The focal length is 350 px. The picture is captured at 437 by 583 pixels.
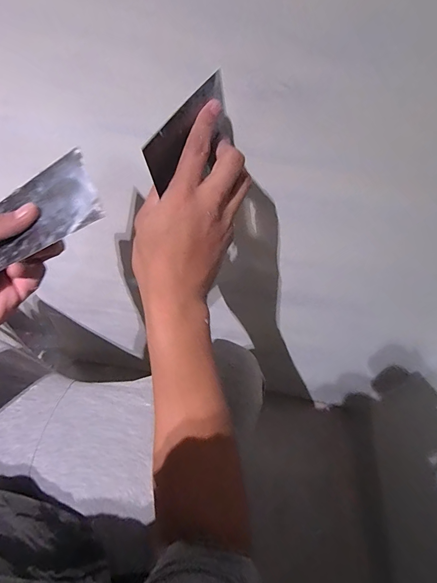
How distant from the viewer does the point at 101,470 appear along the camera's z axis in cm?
41.9

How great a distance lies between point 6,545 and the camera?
13.16 inches

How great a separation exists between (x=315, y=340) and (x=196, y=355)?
16.13 inches

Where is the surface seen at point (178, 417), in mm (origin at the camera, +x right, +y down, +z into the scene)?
(-35, 108, 311)

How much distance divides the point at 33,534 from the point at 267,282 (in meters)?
0.41

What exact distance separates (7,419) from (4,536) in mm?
129

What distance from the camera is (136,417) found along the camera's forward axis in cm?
44.1

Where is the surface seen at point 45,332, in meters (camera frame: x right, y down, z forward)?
(-0.472, 0.109, 0.949)

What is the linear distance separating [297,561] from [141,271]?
80.0 cm

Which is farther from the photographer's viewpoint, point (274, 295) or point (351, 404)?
point (351, 404)

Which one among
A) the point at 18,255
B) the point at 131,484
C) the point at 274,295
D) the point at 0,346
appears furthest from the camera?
the point at 274,295

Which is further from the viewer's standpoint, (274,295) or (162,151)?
(274,295)

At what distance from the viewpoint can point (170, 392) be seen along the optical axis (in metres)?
0.31

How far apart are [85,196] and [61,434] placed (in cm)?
29.9

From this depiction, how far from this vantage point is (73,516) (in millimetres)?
408

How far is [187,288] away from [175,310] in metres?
0.02

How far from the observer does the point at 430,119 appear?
0.37m

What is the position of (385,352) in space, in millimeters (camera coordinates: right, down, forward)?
(305, 111, 675)

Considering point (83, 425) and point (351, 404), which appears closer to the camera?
point (83, 425)

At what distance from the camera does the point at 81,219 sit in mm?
271

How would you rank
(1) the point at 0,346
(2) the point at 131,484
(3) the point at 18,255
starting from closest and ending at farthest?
1. (3) the point at 18,255
2. (2) the point at 131,484
3. (1) the point at 0,346

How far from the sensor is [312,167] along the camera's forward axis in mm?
408

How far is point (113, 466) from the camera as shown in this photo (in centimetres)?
42.2
